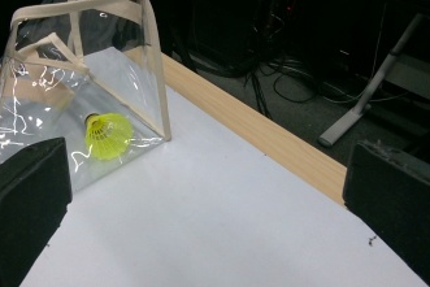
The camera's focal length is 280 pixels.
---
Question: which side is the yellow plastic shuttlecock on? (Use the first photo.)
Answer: left

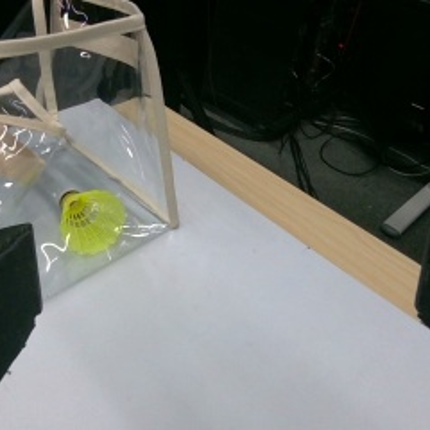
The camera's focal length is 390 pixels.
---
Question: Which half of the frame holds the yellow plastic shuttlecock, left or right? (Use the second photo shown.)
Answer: left

